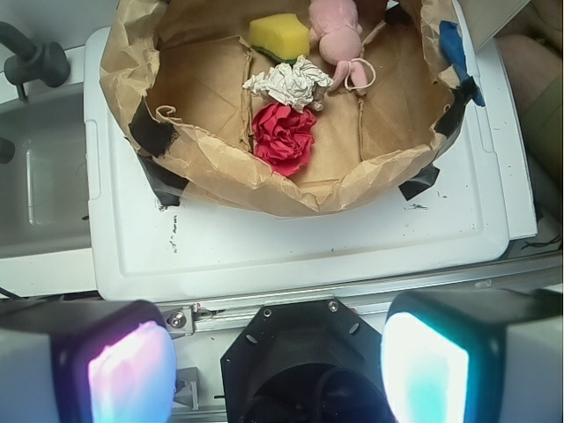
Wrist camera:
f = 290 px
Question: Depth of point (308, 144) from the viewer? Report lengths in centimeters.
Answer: 25.8

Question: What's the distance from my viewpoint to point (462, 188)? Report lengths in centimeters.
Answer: 27.8

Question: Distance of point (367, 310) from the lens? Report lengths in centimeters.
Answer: 27.4

